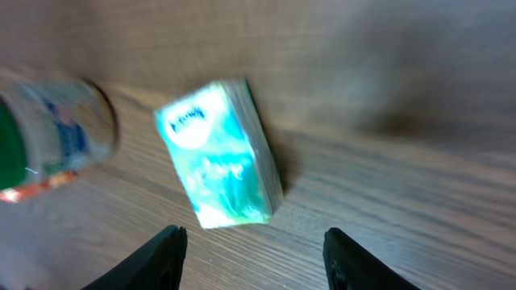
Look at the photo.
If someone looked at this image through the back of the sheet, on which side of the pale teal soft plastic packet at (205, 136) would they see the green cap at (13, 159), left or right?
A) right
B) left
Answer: A
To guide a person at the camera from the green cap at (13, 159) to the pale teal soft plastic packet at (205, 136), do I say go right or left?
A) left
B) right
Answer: B
